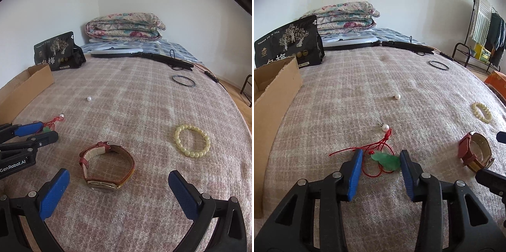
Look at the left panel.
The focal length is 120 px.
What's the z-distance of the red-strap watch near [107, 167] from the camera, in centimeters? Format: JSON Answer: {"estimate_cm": 13.6}
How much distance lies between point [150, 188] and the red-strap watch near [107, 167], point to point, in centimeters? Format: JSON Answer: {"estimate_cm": 5.6}
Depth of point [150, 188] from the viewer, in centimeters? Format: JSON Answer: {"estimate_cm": 11.8}
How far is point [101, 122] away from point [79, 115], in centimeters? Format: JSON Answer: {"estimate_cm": 4.5}
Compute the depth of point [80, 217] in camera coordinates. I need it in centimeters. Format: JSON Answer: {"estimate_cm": 9.2}
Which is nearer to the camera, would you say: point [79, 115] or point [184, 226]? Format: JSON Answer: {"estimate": "point [184, 226]"}
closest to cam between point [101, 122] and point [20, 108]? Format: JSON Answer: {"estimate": "point [101, 122]"}
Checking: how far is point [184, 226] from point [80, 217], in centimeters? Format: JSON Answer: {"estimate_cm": 11.4}
